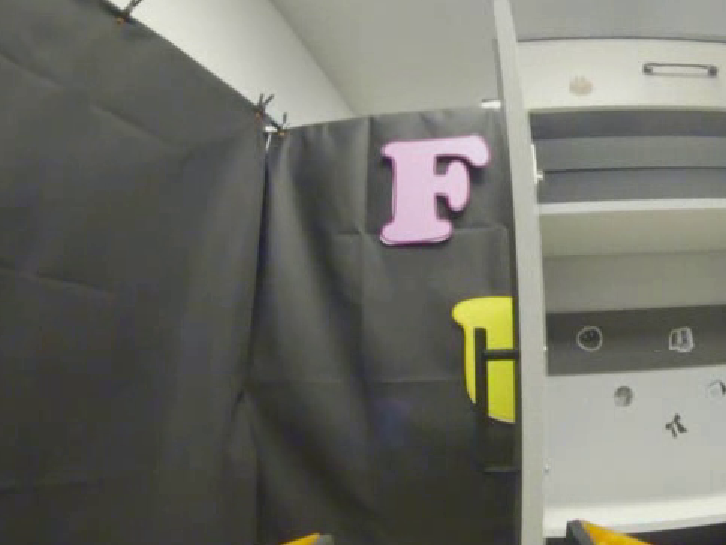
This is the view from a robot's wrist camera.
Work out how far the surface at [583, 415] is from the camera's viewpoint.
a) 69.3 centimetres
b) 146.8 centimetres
a) 69.3 centimetres
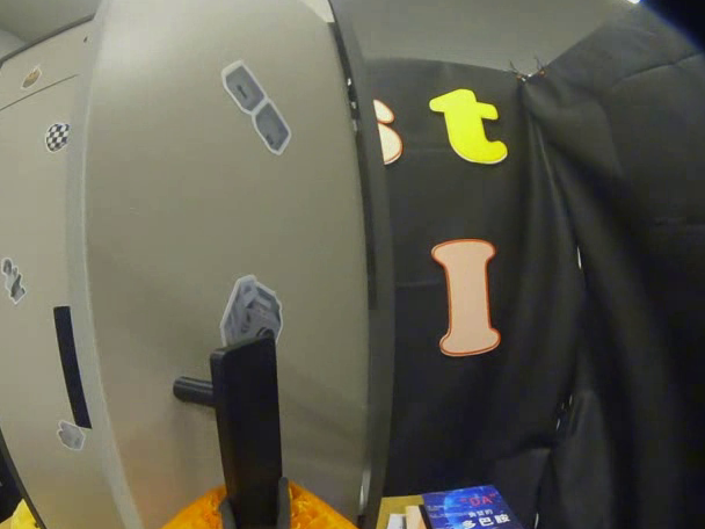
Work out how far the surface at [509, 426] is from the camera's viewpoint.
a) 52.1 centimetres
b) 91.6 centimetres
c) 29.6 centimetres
b) 91.6 centimetres
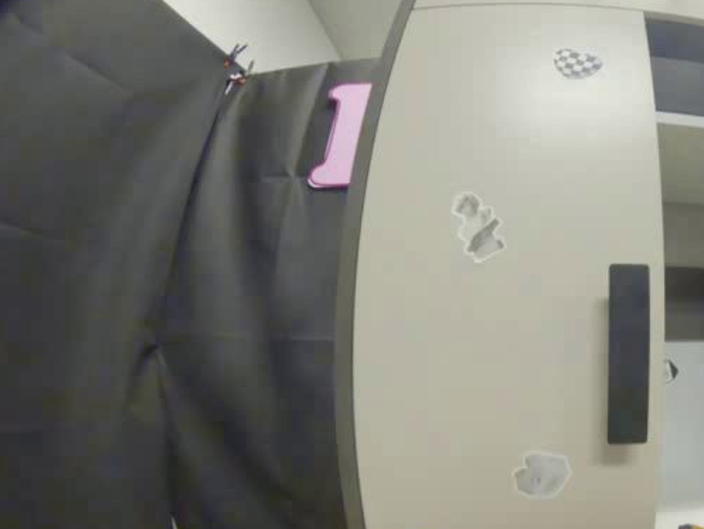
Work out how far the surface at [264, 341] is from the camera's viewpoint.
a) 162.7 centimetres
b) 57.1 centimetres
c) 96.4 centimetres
c) 96.4 centimetres
